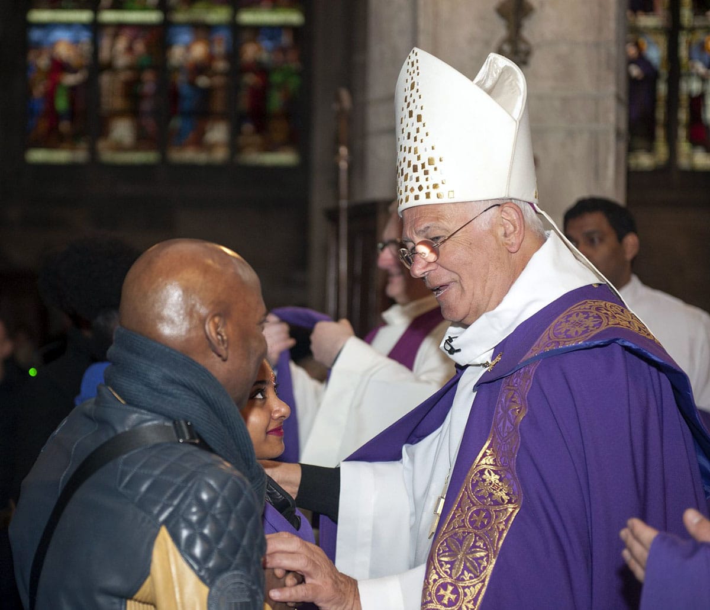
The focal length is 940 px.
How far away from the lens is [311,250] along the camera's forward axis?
428 inches

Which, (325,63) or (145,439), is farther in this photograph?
(325,63)

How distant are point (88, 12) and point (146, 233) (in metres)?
2.83

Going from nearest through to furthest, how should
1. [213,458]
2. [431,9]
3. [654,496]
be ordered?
[213,458], [654,496], [431,9]

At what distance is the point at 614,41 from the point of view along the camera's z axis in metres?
5.20

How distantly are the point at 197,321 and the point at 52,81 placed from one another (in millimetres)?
10894

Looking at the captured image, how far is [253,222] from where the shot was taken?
11297 mm

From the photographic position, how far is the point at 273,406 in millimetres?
2312

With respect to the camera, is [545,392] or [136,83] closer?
[545,392]

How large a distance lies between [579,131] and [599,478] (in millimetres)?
3467

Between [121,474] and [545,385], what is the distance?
3.87 feet

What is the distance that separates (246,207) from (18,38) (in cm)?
343

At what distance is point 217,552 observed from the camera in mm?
1405

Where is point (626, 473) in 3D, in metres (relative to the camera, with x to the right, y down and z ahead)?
(0.61, 0.38, 2.12)

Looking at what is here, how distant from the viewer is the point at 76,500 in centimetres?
147

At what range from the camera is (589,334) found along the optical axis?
2.30 m

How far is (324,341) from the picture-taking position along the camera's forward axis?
4055mm

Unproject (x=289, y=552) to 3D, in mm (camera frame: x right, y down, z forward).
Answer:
(-136, 510, 1940)

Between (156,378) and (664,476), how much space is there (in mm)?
1267

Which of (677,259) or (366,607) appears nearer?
(366,607)

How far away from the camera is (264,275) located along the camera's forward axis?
11211 mm

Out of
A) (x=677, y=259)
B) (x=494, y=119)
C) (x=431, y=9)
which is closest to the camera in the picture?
(x=494, y=119)

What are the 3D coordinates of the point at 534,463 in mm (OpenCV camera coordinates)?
(422, 372, 2207)
